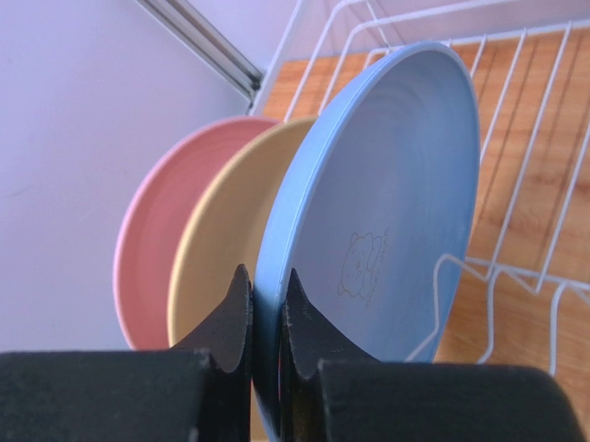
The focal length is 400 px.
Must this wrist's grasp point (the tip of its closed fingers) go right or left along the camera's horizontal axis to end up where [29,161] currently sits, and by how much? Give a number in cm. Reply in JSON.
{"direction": "left", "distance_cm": 27.4}

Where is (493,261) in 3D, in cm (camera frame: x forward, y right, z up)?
(29.4, 14.2, -3.0)

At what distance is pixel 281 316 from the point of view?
95 millimetres

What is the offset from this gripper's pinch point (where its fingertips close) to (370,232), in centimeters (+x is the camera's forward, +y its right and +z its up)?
(4.1, 4.4, 1.5)

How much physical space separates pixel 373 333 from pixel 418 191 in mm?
76

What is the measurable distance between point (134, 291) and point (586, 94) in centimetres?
34.2

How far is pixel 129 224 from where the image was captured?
0.711 feet

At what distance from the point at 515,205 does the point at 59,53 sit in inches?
18.05

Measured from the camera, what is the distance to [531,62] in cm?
33.5

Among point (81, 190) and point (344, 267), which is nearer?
point (344, 267)

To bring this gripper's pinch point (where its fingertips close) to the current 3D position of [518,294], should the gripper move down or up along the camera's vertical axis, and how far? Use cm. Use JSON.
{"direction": "down", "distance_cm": 3.0}

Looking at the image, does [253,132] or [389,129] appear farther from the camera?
[253,132]

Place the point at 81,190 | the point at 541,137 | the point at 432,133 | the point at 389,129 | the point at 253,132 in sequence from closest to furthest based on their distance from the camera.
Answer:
the point at 389,129 < the point at 432,133 < the point at 253,132 < the point at 541,137 < the point at 81,190

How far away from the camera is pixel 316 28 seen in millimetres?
442

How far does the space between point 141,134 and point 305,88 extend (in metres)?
0.211

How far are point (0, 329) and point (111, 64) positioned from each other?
322 mm

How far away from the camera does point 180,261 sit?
17.4 cm

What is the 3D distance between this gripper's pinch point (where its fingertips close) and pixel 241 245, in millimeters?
71

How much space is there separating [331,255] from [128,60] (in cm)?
41.6

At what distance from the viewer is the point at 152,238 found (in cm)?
23.8

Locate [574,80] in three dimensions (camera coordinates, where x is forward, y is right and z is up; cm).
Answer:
(31.1, 21.0, 10.6)

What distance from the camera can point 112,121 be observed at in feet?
1.509

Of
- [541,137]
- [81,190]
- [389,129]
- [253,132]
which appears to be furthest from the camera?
[81,190]

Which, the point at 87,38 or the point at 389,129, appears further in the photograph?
the point at 87,38

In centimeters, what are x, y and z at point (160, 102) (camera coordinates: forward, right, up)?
(49.8, -17.2, 15.0)

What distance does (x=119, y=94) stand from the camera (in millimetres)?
461

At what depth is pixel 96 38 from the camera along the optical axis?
1.419 ft
